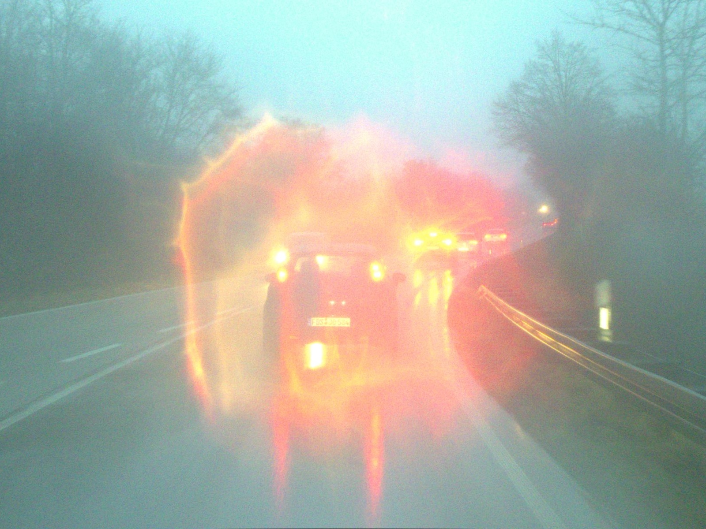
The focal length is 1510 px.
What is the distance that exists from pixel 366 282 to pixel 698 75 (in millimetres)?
13659

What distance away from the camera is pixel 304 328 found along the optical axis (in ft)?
57.0

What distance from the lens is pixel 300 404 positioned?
682 inches

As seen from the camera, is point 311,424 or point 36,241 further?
point 36,241

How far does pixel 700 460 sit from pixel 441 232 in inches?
2142

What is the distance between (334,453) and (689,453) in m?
6.69

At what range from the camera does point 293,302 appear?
56.9ft

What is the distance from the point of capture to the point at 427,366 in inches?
680

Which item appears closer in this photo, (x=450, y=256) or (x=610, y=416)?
(x=610, y=416)

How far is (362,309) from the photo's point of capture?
1735 centimetres

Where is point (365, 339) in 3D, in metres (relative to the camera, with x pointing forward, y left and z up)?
(17.35, -0.14, -0.85)

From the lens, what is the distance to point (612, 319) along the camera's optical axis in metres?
13.2

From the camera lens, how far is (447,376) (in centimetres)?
1595

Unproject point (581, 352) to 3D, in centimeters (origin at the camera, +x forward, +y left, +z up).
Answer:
(1328, -200, -76)

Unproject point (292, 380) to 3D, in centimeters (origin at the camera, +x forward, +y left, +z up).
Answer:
(1736, 70, -132)

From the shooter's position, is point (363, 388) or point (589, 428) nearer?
point (589, 428)

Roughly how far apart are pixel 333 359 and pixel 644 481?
27.1 feet

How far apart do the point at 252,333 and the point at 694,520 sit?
9.85 metres

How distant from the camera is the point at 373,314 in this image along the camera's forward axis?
17330 millimetres

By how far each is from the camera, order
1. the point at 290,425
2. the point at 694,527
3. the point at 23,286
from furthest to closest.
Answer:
the point at 23,286 > the point at 290,425 > the point at 694,527

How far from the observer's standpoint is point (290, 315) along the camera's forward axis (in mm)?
17313

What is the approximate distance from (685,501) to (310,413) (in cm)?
898

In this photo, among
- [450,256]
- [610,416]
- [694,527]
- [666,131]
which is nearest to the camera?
[694,527]
